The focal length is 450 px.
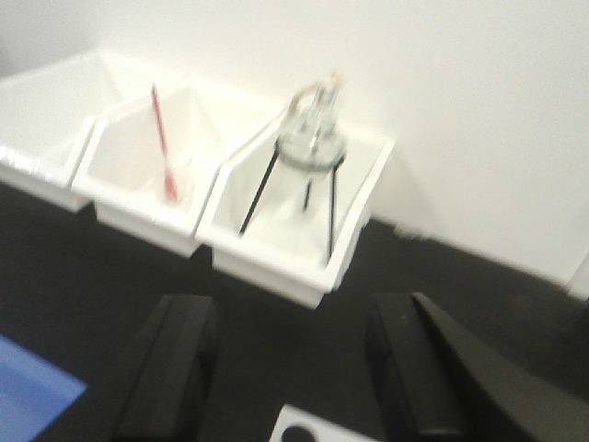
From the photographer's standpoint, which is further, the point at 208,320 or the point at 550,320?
the point at 550,320

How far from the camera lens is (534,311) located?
1.824ft

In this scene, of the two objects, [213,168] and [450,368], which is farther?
[213,168]

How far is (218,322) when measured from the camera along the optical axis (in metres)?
0.46

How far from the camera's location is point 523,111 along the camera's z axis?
20.84 inches

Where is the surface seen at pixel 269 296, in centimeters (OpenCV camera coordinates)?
(-2.8, 9.8, 50.2)

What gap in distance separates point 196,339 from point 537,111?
21.13 inches

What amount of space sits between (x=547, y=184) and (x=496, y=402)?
566 millimetres

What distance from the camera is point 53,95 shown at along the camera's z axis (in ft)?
2.08

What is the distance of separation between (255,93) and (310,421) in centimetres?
46.3

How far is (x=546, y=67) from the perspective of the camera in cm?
49.9

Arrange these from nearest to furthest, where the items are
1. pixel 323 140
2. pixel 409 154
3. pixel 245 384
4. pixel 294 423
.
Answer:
pixel 294 423
pixel 245 384
pixel 323 140
pixel 409 154

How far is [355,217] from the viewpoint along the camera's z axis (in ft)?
1.49

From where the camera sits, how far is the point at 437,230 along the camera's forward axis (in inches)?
25.33

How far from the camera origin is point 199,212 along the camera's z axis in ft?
1.58

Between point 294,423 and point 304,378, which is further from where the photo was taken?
point 304,378

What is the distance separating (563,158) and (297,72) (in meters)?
0.34

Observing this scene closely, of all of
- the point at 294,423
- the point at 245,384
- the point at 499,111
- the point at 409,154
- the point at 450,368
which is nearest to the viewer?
the point at 450,368

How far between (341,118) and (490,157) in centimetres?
19.4

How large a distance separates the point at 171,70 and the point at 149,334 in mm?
635

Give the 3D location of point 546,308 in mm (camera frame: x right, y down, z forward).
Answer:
(307, 123, 564)

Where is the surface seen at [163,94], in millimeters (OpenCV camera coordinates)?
(-176, -152, 612)

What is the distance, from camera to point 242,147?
0.53 meters
